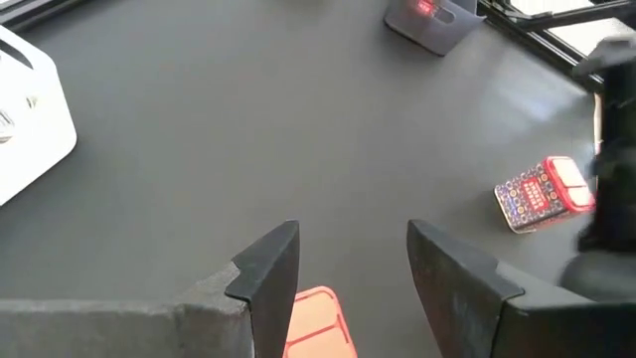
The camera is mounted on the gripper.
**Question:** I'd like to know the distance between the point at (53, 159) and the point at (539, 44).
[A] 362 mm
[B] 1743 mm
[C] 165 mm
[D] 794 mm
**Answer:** [D] 794 mm

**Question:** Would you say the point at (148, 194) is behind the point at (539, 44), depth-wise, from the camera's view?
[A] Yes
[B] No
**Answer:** [B] No

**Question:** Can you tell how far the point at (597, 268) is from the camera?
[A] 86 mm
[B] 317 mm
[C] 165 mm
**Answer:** [C] 165 mm

